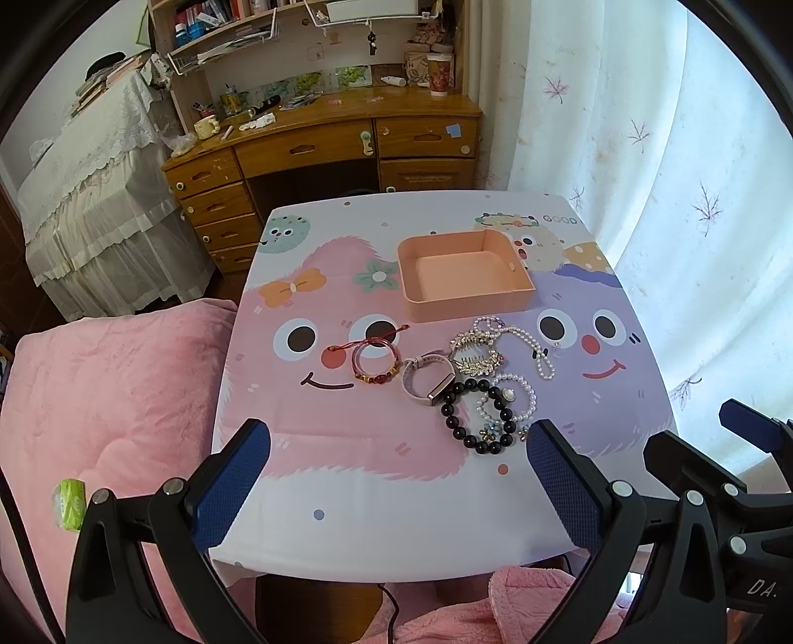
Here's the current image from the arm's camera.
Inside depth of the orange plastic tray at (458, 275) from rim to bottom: 44 mm
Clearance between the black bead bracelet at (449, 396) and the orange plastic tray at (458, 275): 93 mm
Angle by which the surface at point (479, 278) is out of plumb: 89 deg
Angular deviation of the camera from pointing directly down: 34 deg
